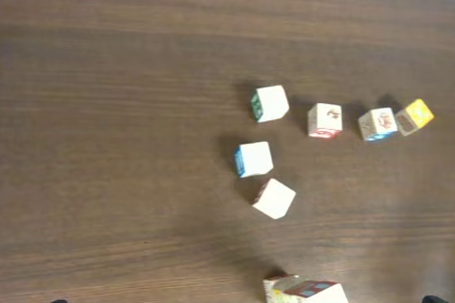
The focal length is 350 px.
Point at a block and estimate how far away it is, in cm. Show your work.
Pixel: (270, 106)
Endpoints: (253, 107), (286, 99)
Size in pixels = sqrt((286 - 253)^2 + (107 - 99)^2) = 34 px
Real size ≈ 3.9 cm
Depth = focal length * real size / size in pixels = 350 * 3.9 / 34 = 40.1 cm
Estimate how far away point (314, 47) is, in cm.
45.4
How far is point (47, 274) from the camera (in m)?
0.329
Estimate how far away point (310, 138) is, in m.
0.426
